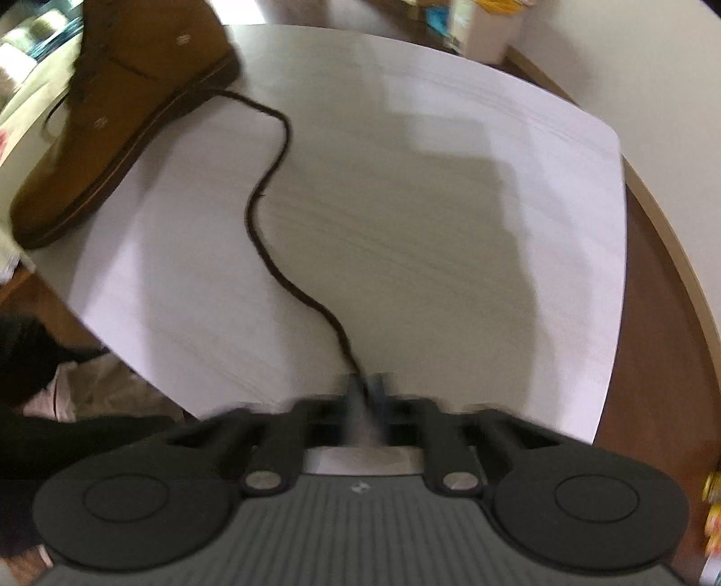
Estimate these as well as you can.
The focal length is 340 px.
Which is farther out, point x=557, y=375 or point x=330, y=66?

It would be point x=330, y=66.

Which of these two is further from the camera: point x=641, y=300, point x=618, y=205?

Point x=641, y=300 is further away.

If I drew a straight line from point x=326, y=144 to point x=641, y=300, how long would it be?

Close to 1.357 m.

